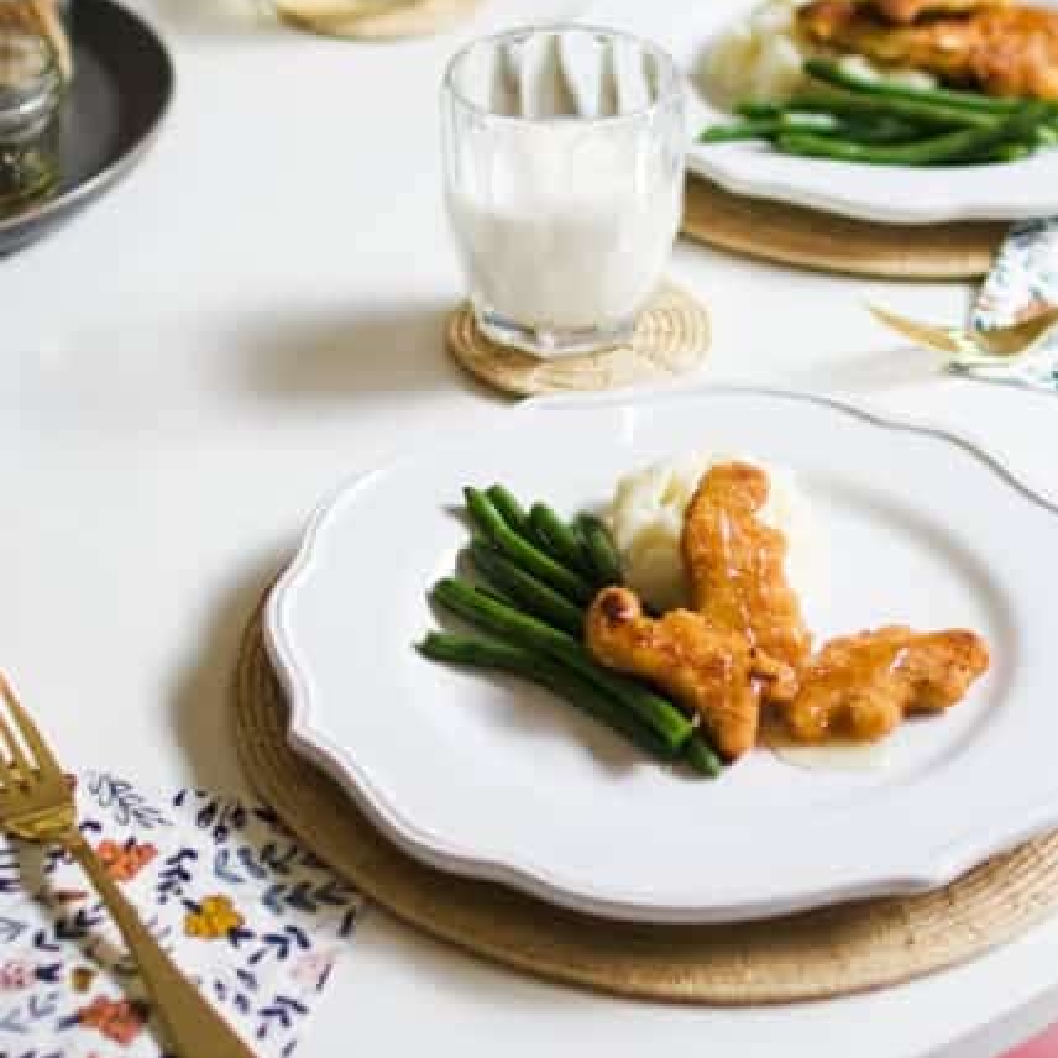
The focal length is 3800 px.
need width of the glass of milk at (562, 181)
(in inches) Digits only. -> 3.4
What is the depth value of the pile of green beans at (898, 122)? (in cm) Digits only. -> 152.3
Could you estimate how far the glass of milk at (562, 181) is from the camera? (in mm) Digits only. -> 1360
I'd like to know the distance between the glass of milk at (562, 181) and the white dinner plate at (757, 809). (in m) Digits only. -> 0.293
